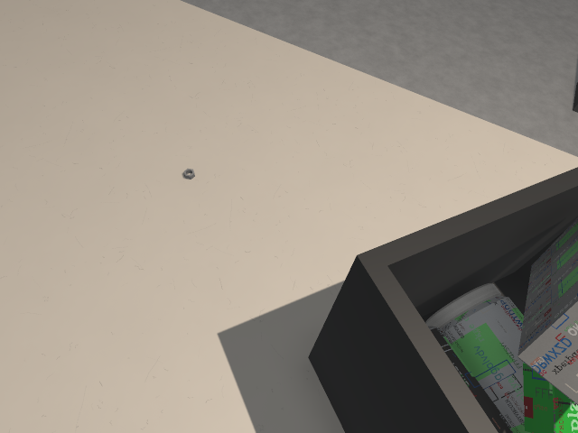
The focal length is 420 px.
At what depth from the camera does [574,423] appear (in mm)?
304

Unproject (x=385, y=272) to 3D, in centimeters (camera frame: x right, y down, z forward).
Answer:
(5.8, 3.4, 25.2)

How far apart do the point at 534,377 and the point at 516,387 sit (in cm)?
4.3

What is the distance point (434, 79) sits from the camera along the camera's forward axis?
6.791 feet

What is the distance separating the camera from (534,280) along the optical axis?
13.53 inches

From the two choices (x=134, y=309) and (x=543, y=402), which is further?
(x=134, y=309)

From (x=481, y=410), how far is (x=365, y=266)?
0.096m

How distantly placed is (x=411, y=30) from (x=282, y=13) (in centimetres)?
72.2

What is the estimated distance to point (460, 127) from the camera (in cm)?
67.0

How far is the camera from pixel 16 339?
41.8 centimetres

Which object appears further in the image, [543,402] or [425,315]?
[425,315]

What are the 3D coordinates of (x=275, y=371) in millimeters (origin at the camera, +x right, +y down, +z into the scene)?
(-14, 159, 426)

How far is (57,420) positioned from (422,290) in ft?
1.152

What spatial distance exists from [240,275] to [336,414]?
0.179m

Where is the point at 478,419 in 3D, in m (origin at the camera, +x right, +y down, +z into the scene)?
(0.095, 0.103, 0.209)

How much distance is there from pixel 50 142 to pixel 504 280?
2.035 ft

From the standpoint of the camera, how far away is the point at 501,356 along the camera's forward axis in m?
0.369

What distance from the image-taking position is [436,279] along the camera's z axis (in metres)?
0.349

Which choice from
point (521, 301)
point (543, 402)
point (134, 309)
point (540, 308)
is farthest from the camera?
point (521, 301)

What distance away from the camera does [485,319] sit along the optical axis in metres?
0.384

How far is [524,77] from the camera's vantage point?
216.1cm

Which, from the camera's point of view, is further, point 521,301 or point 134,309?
point 521,301

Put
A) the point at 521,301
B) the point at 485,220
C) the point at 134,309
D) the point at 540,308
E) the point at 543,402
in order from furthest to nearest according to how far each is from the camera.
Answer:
the point at 521,301 → the point at 134,309 → the point at 543,402 → the point at 485,220 → the point at 540,308
